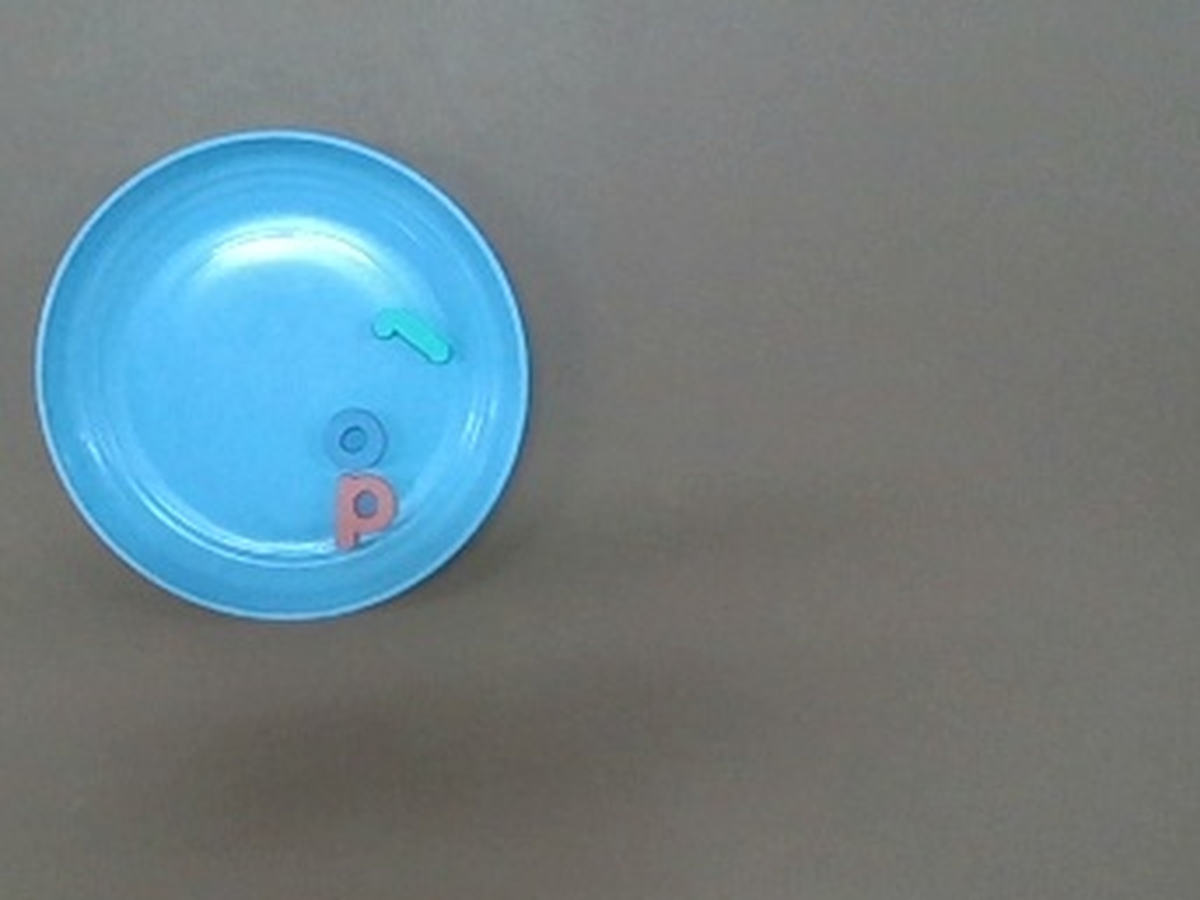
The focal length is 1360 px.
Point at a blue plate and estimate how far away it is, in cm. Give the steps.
Pixel: (281, 344)
Edge pixels: (40, 376), (526, 376)
Apparent size = 526 − 40 = 486 px
Real size ≈ 19.6 cm
Depth = focal length × real size / apparent size = 1360 × 19.6 / 486 = 54.8 cm
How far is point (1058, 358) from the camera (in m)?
0.579
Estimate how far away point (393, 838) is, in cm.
60.7
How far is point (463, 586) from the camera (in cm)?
58.8
